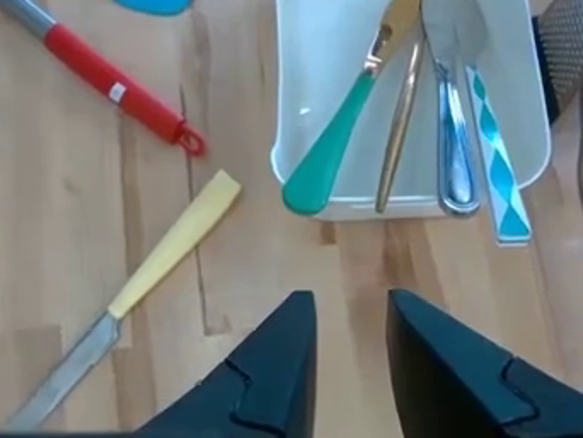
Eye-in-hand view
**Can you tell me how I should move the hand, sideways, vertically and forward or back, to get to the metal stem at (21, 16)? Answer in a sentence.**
The arm brings its fingertips to the metal stem at (21, 16) by translating the gripper 20.7 cm to the left, 5.7 cm up and 30.9 cm forward.

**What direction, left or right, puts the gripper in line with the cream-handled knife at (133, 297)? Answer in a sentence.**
Aligning the TCP with the cream-handled knife at (133, 297) requires a shift to the left.

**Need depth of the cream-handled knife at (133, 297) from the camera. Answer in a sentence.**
The cream-handled knife at (133, 297) is at a depth of 33.3 cm.

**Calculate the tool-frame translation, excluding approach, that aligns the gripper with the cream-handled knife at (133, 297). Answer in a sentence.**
In the gripper's own frame, pointing the fingers straight at the cream-handled knife at (133, 297) calls for a shift of 11.5 cm to the left and 10.2 cm down.

